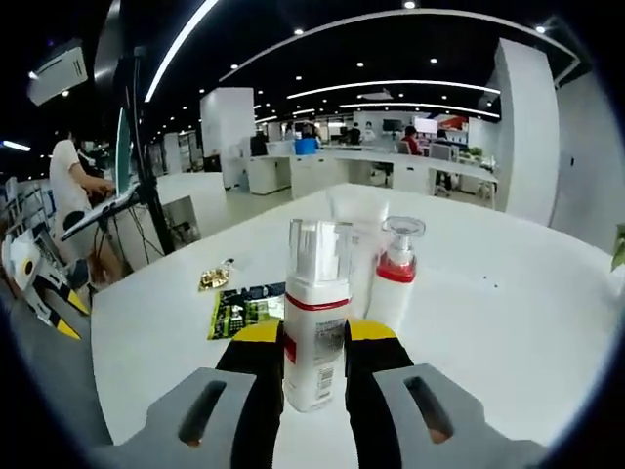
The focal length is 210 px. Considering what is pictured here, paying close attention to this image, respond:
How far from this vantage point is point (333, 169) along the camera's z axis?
262.5 centimetres

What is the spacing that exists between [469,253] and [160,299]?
67.0 centimetres

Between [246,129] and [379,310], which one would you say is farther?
[246,129]

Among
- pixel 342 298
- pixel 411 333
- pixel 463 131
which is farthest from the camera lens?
pixel 463 131

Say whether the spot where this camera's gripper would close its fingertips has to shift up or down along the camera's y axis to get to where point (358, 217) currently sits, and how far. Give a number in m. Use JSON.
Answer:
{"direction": "up", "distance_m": 0.067}

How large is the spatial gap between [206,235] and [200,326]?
74.99 inches

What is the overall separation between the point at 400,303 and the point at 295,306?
0.129 m

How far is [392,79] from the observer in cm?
367.8

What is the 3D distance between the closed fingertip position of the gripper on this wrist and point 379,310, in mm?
74

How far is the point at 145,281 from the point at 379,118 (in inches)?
242.85

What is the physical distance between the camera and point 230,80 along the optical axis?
347.8cm

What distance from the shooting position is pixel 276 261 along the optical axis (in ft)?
1.385

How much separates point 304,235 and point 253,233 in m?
0.495

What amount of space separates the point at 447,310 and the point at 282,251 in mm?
354

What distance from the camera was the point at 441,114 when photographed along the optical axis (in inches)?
172.74

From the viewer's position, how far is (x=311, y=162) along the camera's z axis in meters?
2.757

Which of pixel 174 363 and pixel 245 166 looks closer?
pixel 174 363

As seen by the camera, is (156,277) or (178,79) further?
(178,79)

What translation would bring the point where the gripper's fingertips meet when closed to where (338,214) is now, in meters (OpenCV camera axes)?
(0.012, -0.070, 0.069)

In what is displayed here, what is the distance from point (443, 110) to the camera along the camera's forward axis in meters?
4.371

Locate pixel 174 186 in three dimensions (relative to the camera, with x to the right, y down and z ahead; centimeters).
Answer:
(-143.9, -45.1, 174.3)

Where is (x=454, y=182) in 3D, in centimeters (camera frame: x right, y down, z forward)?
(305.0, -103.6, 365.1)

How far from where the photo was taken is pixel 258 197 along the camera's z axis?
3600 mm

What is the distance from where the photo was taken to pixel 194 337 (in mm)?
235

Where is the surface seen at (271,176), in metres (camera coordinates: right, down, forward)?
(-0.786, -1.002, 3.723)

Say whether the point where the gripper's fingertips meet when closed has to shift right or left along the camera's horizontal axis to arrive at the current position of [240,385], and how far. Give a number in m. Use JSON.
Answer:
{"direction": "left", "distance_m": 0.035}

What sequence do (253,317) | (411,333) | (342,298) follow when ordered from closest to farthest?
(342,298), (411,333), (253,317)
